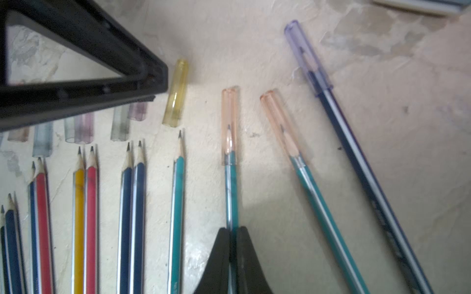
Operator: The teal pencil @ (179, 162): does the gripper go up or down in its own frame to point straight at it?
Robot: Go up.
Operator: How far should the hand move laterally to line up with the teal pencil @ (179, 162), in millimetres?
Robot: For the teal pencil @ (179, 162): 37 mm left.
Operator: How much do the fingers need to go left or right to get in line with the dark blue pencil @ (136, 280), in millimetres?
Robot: Probably 64 mm left.
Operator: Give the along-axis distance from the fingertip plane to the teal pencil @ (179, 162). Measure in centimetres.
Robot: Around 3.3 cm forward.
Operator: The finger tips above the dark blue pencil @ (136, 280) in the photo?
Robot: Yes.
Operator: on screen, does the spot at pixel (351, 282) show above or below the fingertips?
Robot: In the picture, the spot at pixel (351, 282) is below the fingertips.
